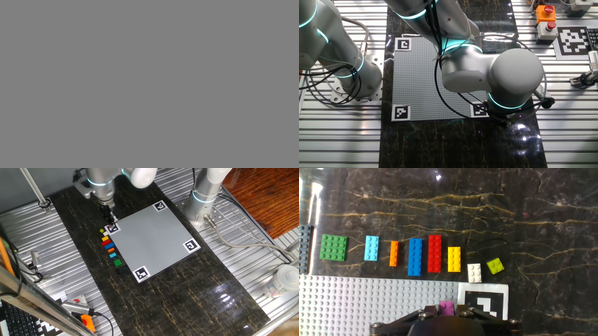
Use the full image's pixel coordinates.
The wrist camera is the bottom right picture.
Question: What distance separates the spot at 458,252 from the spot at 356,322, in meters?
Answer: 0.160

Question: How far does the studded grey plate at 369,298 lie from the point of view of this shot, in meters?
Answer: 0.274

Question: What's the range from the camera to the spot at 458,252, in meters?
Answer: 0.271

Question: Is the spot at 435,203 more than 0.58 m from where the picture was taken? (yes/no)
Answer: no

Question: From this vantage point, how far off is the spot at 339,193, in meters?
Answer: 0.282

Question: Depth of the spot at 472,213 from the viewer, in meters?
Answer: 0.283

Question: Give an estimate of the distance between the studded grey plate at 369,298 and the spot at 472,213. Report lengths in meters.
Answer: 0.176

